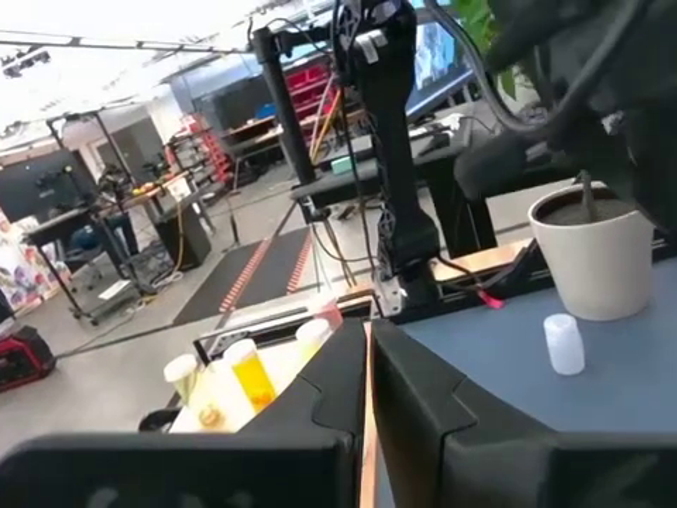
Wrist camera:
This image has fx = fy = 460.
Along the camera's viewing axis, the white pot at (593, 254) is 0.51 metres out.
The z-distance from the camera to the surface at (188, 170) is 4.99 metres.
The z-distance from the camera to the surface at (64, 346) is 3.70 metres.
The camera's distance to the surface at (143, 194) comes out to 4.37 metres.
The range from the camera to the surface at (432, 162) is 1.04 metres.
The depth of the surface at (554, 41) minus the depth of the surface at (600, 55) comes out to 0.04 metres.
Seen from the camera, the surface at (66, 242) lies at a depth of 3.98 metres.
